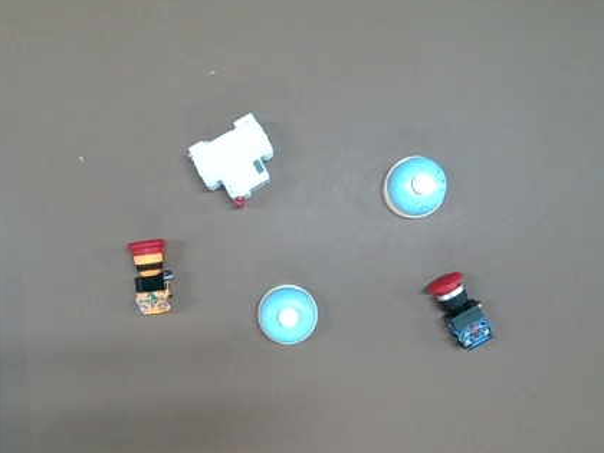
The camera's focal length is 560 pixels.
Can I get the width of the pale blue round bell at 417,183 in metres? No need to be exact. 0.06m
